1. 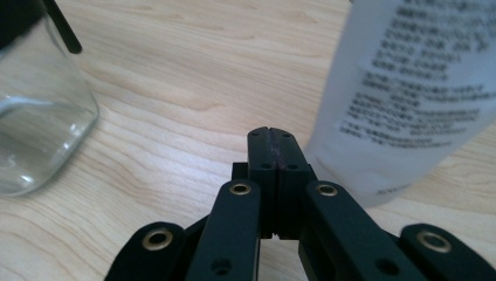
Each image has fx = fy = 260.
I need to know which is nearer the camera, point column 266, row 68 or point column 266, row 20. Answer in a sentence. The closer one is point column 266, row 68.
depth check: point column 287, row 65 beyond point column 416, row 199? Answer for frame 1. Yes
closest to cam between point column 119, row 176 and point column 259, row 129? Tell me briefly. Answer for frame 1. Going with point column 259, row 129.
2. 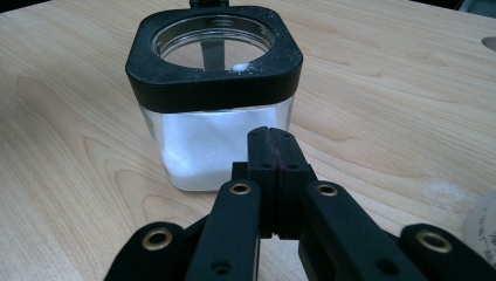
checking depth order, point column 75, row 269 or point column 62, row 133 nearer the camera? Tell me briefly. Point column 75, row 269, by the look of it.
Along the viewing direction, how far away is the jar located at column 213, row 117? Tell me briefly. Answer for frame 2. Estimated at 4.3 inches.
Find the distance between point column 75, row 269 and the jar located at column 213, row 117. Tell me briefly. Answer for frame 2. Estimated: 4.1 inches.
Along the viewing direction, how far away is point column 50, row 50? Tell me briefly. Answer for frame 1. Looks like 5.0 inches.
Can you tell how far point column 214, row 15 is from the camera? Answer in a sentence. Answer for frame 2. The depth is 5.2 inches.
